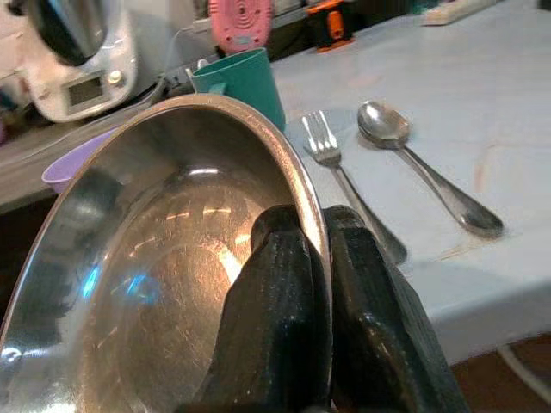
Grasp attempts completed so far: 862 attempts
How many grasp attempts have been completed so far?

So far, 862 grasp attempts have been completed.

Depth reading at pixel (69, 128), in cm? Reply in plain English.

I'd say 82.5 cm.

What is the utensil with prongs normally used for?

Picking up and eating food

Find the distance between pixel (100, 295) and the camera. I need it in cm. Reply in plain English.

About 17.3 cm.

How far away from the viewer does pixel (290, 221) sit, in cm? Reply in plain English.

About 8.5 cm from the camera.

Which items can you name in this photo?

Metal dish, fork, spoon, teal mug, black gripper

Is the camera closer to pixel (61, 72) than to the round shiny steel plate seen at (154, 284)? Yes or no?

No

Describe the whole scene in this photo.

A black gripper is holding the rim of a shiny, round metal dish above a pale table. A fork and a spoon lie on the table beside a teal mug. A white device with a small display, a pink item and an orange-and-black item are in the background.

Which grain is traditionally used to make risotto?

Rice

